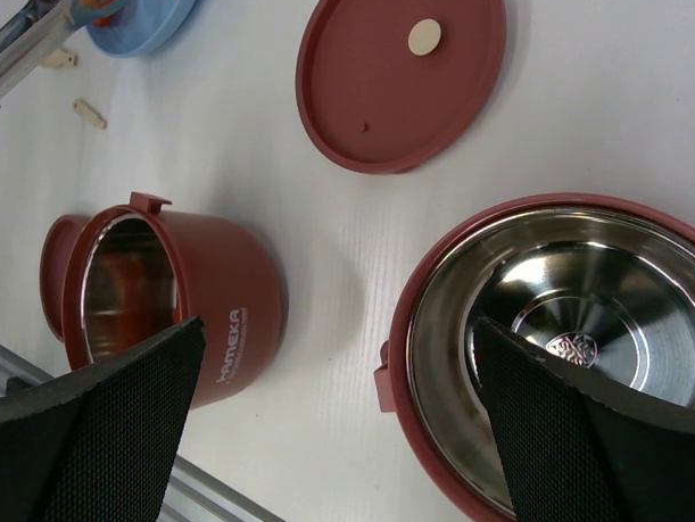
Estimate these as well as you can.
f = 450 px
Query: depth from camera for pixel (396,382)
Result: 211 millimetres
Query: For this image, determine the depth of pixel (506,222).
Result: 191 millimetres
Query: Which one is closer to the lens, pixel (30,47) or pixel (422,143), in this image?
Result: Pixel (422,143)
